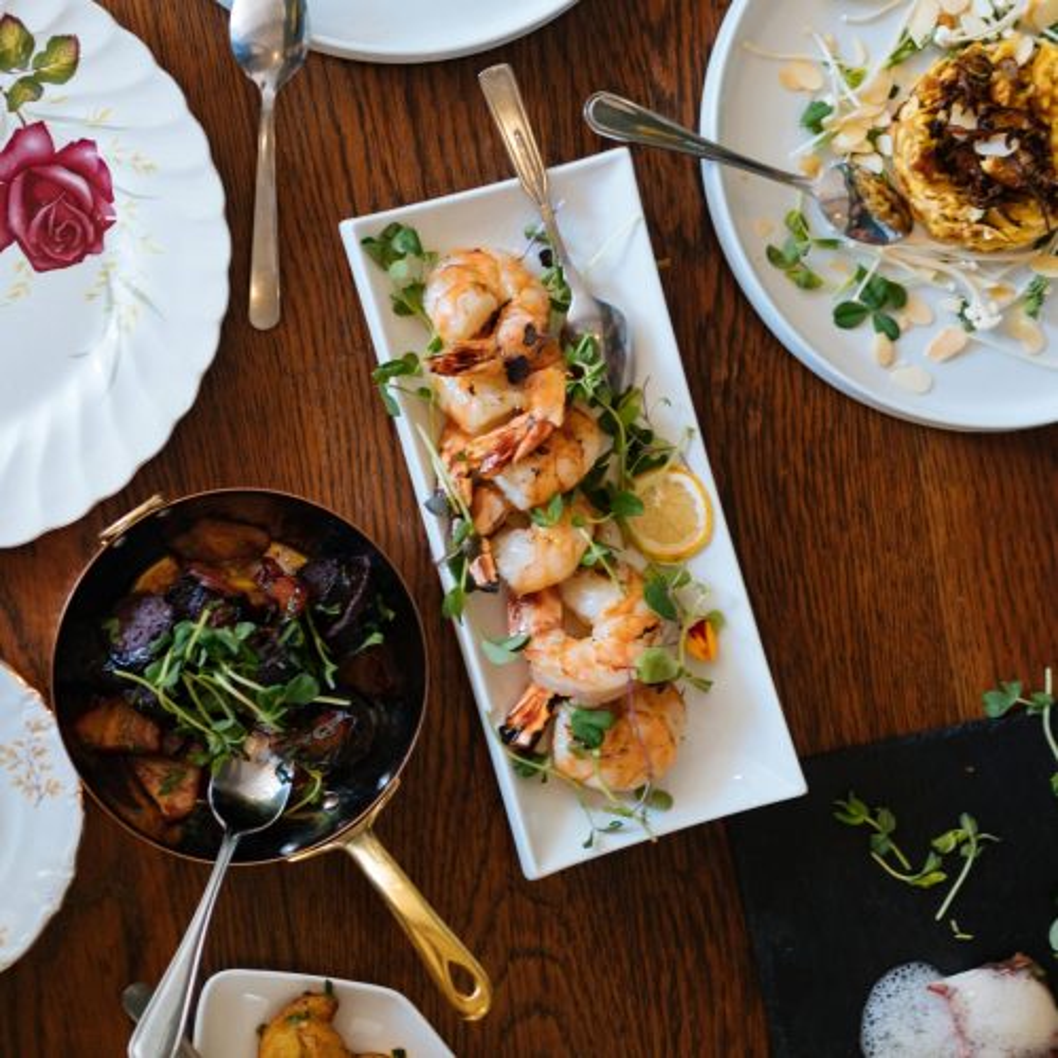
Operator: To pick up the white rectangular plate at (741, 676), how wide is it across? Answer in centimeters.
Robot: 14.4 cm
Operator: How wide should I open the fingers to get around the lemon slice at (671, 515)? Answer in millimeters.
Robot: 49 mm
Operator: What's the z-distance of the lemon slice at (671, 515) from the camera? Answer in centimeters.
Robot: 100.4 cm
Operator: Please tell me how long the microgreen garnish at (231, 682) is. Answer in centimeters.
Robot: 11.2 cm
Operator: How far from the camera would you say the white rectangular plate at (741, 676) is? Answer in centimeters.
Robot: 101.1 cm
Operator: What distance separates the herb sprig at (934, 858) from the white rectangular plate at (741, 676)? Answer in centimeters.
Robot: 16.5 cm
